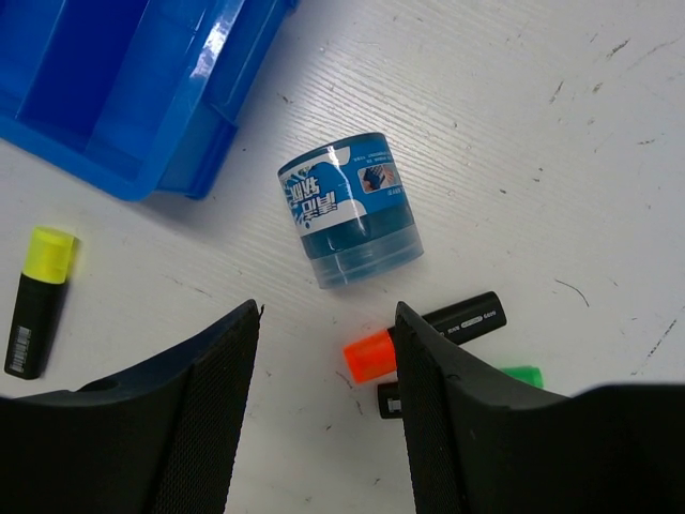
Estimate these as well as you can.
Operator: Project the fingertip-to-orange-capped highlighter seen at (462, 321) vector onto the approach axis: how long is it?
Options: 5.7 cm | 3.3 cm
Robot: 5.7 cm
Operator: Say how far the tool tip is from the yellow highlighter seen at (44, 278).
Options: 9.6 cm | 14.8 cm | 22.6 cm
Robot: 22.6 cm
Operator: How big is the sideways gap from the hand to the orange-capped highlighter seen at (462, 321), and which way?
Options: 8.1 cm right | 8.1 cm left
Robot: 8.1 cm right
